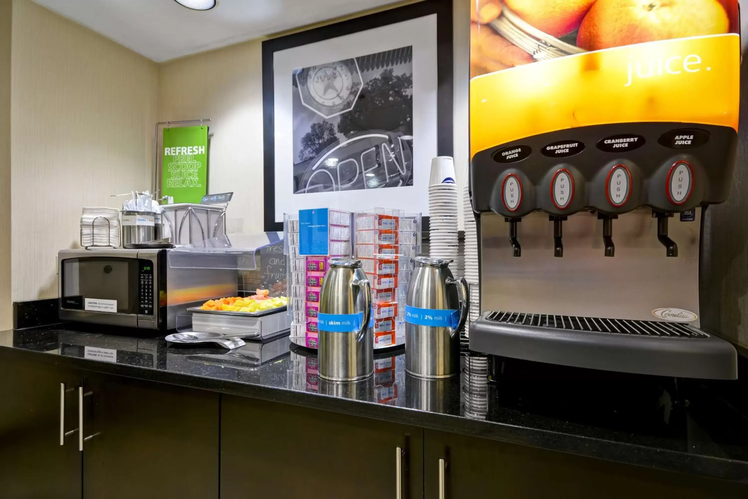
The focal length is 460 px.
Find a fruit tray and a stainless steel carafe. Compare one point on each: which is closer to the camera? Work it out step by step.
Fruit tray: pixel (238, 313), depth: about 147.3 cm
Stainless steel carafe: pixel (434, 319), depth: about 109.2 cm
Depths: 109.2 < 147.3
Closer: stainless steel carafe
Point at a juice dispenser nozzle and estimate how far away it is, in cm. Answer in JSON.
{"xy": [663, 232], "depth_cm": 85.4}
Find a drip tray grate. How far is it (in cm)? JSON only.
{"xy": [598, 325], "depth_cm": 87.9}
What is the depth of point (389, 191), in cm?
176.1
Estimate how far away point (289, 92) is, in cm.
194.5
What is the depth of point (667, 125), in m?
0.797
